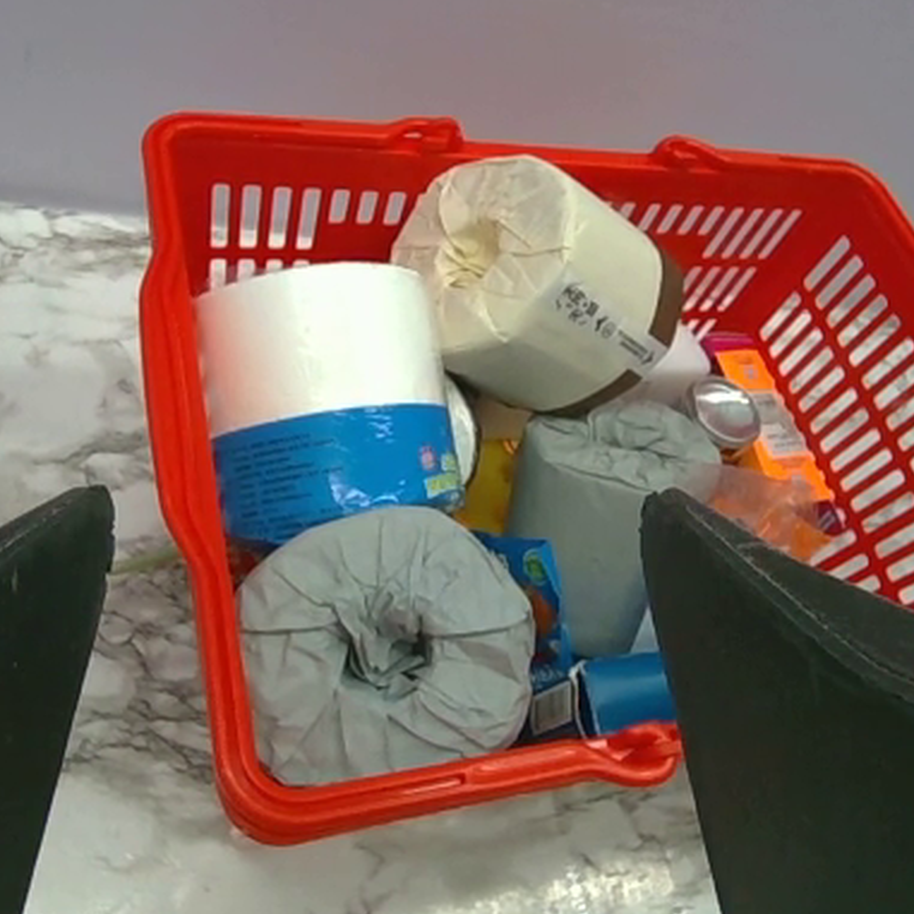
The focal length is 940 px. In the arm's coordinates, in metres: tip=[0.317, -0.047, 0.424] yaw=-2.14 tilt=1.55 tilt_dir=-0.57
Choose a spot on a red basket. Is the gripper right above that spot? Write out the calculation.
Red basket: at (255, 193)
Where the gripper would land: (232, 805)
Offset right in the image ≈ -0.021 m, after correcting for the viewing angle (in raw pixels, the point is right of the landing spot)
Offset up in the image ≈ 0.302 m
Image right, in the arm's axes = (cos(yaw), sin(yaw)) = (cos(-2.14), sin(-2.14)) = (-0.539, -0.842)
Image up, in the arm's axes = (-sin(yaw), cos(yaw)) = (0.842, -0.539)
Move = offset right * image right + offset up * image up = -0.021 * (-0.539, -0.842) + 0.302 * (0.842, -0.539) = (0.266, -0.145) m
New position = tip + move = (0.317, -0.047) + (0.266, -0.145) = (0.583, -0.192) m
Length of the move = sqrt(0.266^2 + (-0.145)^2) = 0.303 m
Lined up (within 0.02 m)? 0.303 >= 0.02, so no
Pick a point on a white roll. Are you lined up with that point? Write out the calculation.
White roll: at (543, 281)
Where the gripper would land: (232, 805)
Offset right in the image ≈ 0.111 m
Offset up in the image ≈ 0.230 m
Image right, in the arm's axes = (cos(yaw), sin(yaw)) = (cos(-2.14), sin(-2.14)) = (-0.539, -0.842)
Image up, in the arm's axes = (-sin(yaw), cos(yaw)) = (0.842, -0.539)
Move = offset right * image right + offset up * image up = 0.111 * (-0.539, -0.842) + 0.230 * (0.842, -0.539) = (0.134, -0.217) m
New position = tip + move = (0.317, -0.047) + (0.134, -0.217) = (0.451, -0.264) m
Length of the move = sqrt(0.134^2 + (-0.217)^2) = 0.255 m
Lined up (within 0.02 m)? 0.255 >= 0.02, so no
